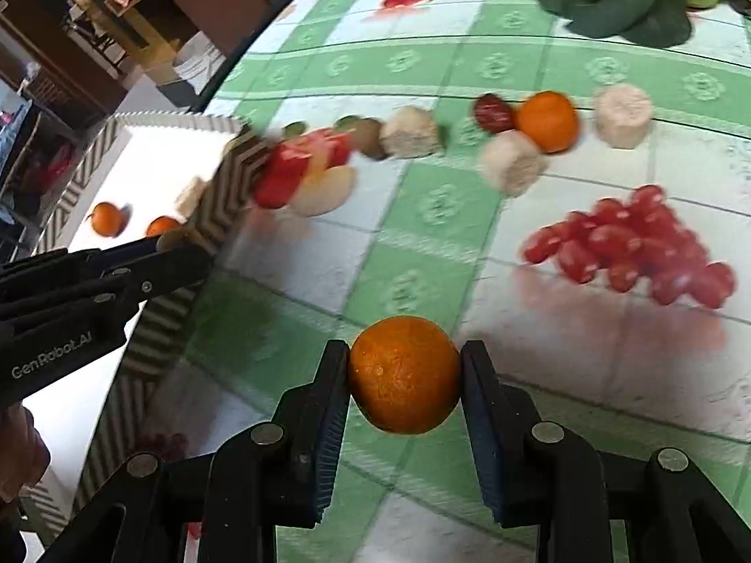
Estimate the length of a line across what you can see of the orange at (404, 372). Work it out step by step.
Actual size ≈ 3.3 cm
Endpoints: (404, 315), (404, 435)
Apparent size = 435 - 315 = 120 px
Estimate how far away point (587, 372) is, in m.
0.15
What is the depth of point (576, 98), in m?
0.20
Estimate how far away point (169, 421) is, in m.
0.21
